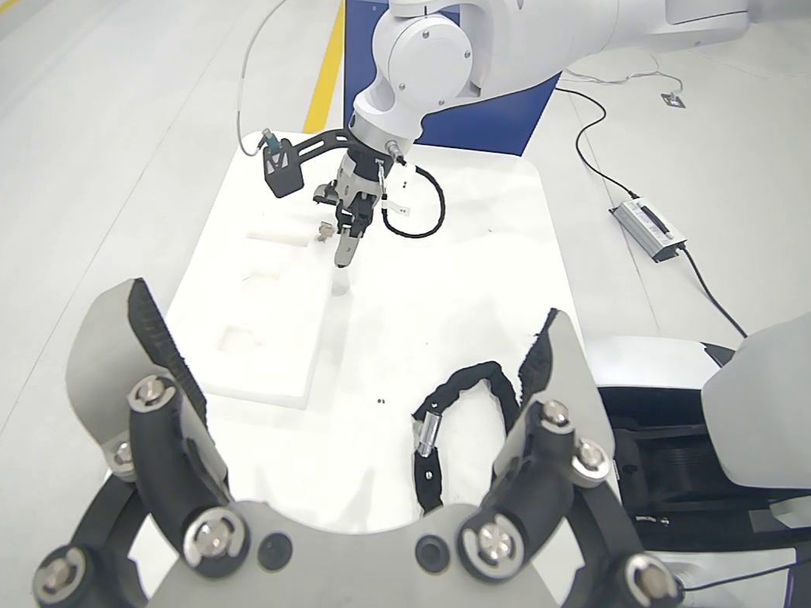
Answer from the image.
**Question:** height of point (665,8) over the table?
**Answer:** 36.1 centimeters

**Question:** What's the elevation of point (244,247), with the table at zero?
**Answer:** 3.1 centimeters

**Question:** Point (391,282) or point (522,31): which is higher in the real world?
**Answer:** point (522,31)

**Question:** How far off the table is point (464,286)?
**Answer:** 0.0 centimeters

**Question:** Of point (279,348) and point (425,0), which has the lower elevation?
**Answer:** point (279,348)

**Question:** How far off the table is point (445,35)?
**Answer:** 33.0 centimeters

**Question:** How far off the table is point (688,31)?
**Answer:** 35.0 centimeters

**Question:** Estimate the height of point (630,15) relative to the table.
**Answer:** 35.1 centimeters

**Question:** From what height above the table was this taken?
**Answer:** 46.4 centimeters

